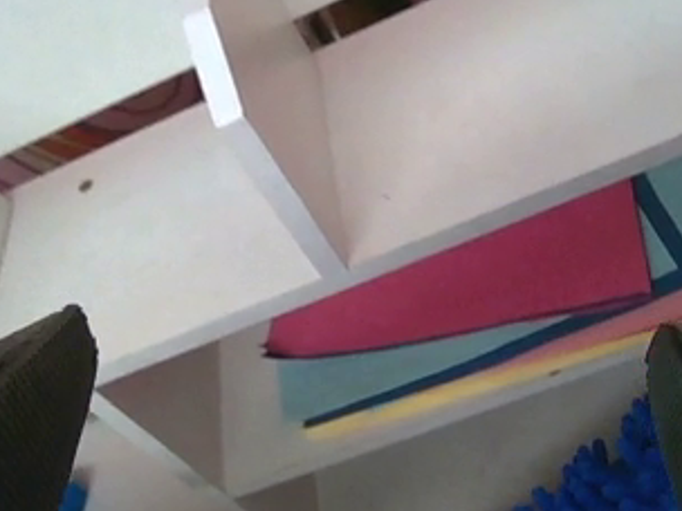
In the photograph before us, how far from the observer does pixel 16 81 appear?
427 millimetres

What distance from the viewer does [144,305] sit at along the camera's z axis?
39.1cm

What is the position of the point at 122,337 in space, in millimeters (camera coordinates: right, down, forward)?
(-93, 35, 384)

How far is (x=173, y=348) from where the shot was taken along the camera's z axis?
377mm

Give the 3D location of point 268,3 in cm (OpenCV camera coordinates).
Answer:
(-3.1, -10.9, 38.1)

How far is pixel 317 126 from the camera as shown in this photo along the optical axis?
1.276 feet

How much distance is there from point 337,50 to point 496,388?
0.606 feet

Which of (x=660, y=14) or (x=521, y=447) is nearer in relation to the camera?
(x=660, y=14)

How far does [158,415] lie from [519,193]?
21.0cm

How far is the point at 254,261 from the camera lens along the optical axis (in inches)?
14.85

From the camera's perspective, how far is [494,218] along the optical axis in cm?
34.3

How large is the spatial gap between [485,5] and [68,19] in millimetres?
192

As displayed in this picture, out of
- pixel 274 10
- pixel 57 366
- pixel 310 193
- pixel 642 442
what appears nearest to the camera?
pixel 57 366

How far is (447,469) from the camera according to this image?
1.835 ft

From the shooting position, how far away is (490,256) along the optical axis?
470 millimetres

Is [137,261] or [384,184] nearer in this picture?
[384,184]

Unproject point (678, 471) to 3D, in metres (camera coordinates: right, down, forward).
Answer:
(0.052, 0.033, 0.136)

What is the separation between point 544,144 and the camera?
0.35 m

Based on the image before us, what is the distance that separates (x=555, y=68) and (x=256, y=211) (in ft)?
0.47

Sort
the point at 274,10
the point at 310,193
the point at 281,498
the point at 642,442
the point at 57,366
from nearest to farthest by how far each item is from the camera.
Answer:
the point at 57,366
the point at 310,193
the point at 642,442
the point at 274,10
the point at 281,498

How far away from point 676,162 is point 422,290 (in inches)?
5.93

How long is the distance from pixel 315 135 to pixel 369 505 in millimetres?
285

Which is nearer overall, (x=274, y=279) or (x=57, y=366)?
(x=57, y=366)
